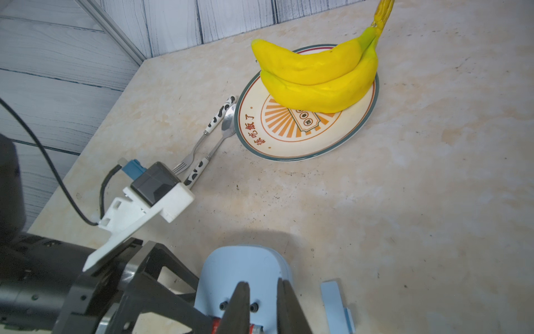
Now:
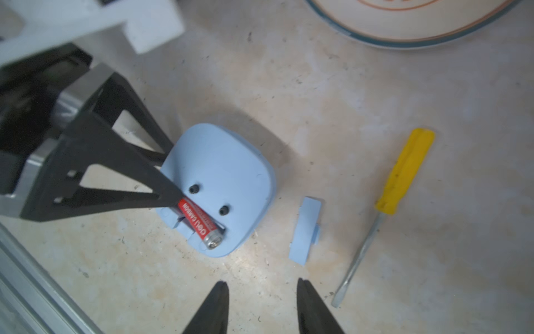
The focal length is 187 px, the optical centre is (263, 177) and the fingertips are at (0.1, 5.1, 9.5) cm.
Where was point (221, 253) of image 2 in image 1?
out of view
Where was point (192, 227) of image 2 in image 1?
out of view
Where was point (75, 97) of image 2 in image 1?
[134, 264]
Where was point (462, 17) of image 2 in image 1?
[355, 118]
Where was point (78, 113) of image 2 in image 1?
[135, 274]
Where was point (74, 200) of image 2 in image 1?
out of view
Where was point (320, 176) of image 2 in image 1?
[325, 258]
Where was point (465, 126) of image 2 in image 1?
[405, 170]
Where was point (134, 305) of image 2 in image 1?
out of view
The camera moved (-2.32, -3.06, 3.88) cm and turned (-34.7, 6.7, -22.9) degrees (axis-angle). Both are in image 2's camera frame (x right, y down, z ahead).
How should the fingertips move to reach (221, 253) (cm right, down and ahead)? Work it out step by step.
Match in image 1: out of view, so can't triangulate
Estimated depth ≈ 15.0 cm
Right of the camera ≈ -3.4 cm
Down from the camera ≈ 5.7 cm
From the fingertips = (right, down, depth) − fingertips = (-3.4, 5.7, 15.0) − (0.1, 5.1, 9.5) = (-3.5, 0.6, 5.5) cm
If I closed now, would that point be between the fingertips? no
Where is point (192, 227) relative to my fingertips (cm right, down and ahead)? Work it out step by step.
Match in image 1: out of view, so can't triangulate
Estimated depth ≈ 15.6 cm
Right of the camera ≈ -5.9 cm
Down from the camera ≈ 3.9 cm
From the fingertips = (right, down, depth) − fingertips = (-5.9, 3.9, 15.6) − (0.1, 5.1, 9.5) = (-6.0, -1.2, 6.1) cm
If I closed now, would that point be between the fingertips? no
